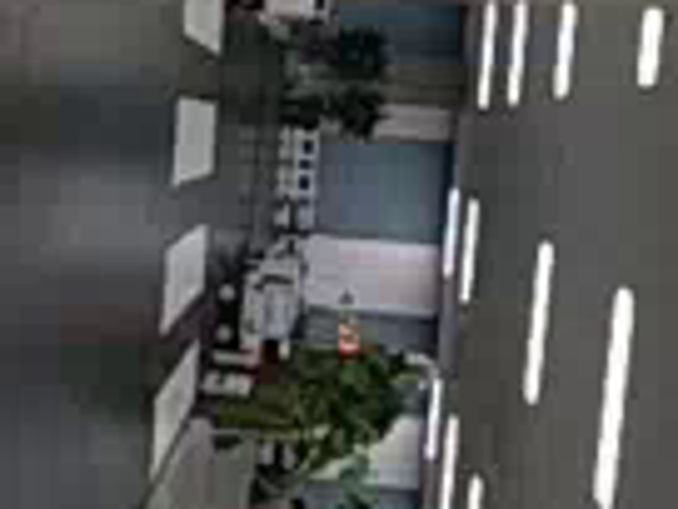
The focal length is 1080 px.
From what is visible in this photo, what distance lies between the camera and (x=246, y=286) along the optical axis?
9.76 meters

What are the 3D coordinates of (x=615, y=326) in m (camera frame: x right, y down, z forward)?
(1.528, 0.397, 6.503)

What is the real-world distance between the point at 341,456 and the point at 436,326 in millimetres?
2755

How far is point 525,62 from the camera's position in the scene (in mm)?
9802

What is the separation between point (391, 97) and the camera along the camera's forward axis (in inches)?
444.92

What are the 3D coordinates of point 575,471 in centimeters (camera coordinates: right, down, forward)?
(144.3, 135.2, 723.1)

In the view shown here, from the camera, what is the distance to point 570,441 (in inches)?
290.61

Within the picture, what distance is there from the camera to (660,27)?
620.2 centimetres

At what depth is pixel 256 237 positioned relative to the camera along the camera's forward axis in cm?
1123.4

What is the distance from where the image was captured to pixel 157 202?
6109mm

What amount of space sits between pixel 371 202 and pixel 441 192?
2.350 feet

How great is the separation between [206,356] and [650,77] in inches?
173.63

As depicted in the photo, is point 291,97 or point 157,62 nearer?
point 157,62

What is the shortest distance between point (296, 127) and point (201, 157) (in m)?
3.87

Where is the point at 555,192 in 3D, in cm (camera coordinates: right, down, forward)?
(159.7, -48.7, 855.3)

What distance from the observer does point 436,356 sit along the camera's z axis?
11.43m

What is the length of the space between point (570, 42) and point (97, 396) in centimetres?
501.3

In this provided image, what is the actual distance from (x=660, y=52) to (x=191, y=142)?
9.667 ft

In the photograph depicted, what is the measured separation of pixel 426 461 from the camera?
1124.9cm
